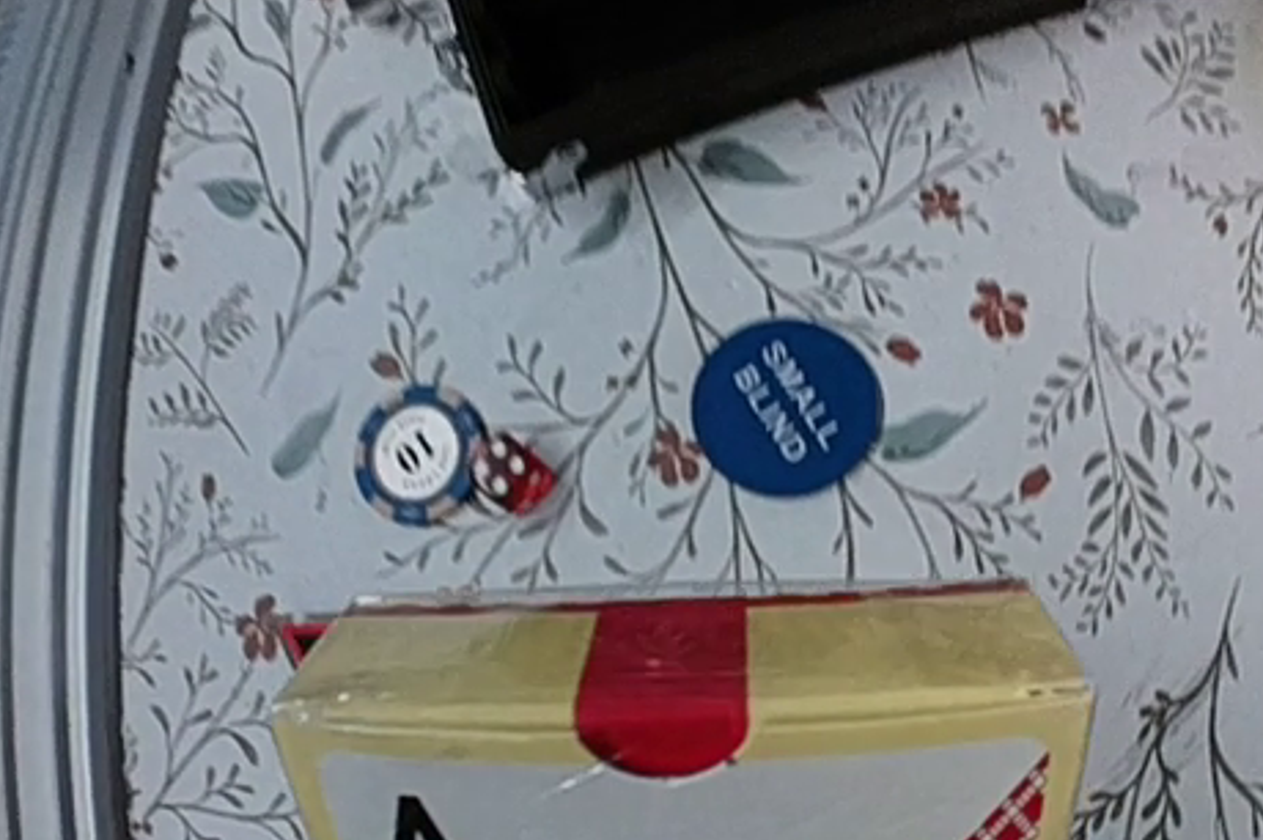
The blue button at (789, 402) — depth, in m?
Approx. 0.242 m.
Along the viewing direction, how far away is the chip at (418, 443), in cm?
Approx. 25.4 cm.
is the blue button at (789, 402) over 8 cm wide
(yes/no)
No.
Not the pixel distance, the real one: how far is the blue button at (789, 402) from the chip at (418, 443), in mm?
Approx. 103 mm.
